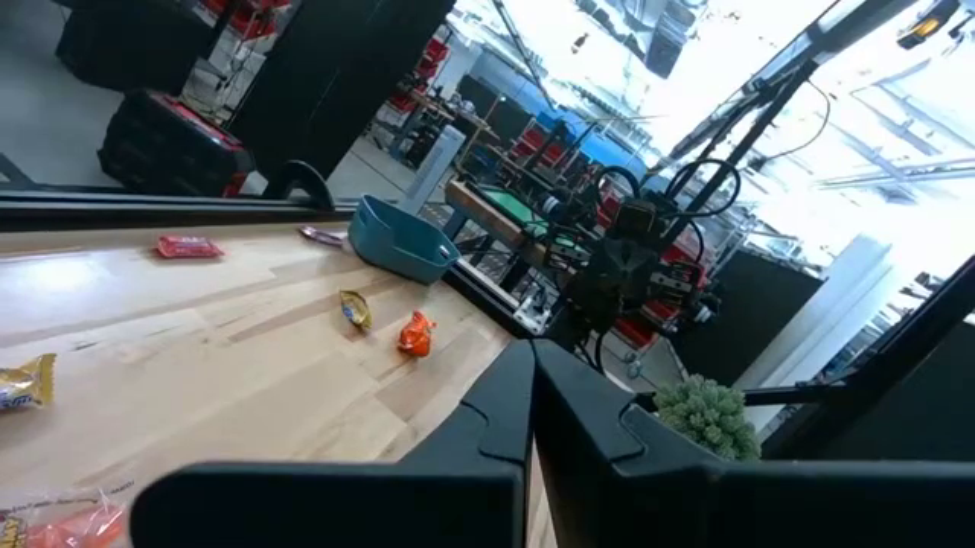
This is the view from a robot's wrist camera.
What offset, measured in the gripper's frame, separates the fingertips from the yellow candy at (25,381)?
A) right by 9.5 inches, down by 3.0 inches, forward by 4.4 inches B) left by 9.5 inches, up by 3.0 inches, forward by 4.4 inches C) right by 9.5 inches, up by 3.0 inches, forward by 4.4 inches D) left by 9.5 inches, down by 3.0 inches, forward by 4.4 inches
D
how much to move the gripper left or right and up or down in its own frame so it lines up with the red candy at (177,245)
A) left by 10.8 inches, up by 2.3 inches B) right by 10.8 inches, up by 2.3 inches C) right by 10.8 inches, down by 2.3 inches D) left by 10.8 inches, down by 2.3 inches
D
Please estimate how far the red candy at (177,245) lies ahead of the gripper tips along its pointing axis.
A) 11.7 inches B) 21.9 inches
A
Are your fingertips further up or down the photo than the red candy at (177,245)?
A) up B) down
B
